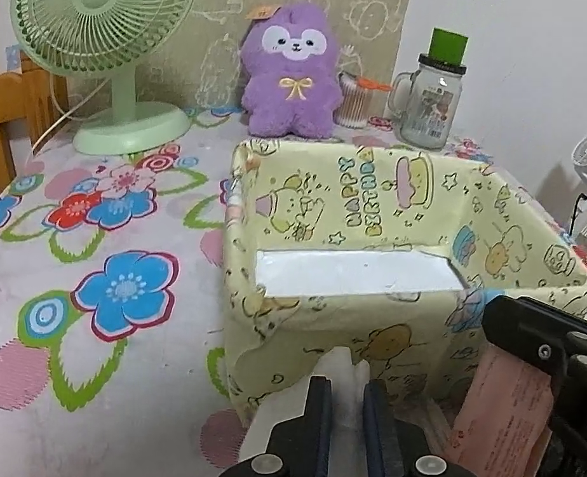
From the viewpoint of this shot, is the yellow cartoon-print box near [403, 251] under 20 inches away? Return a boolean. True
Depth of the surface at [357, 270] from the viewer, in inches? Leave out the unit. 11.6
distance from camera to the surface at [62, 416], in inches? Leave out the unit. 7.2
Camera-to-surface at [210, 404] range, in inches? Leave out the unit. 8.0
Work out how far the surface at [329, 362] is from the camera's viewpoint. Give it in inches. Leave out the unit. 5.2
So how far away from us is the surface at [148, 320] in this picture, in inches? Leave out the unit. 9.9
I'm checking: the surface at [199, 451] further than 9 inches from the camera? Return a boolean. False
i need the depth for the surface at [299, 76]
Give it in inches. Leave out the unit. 19.5
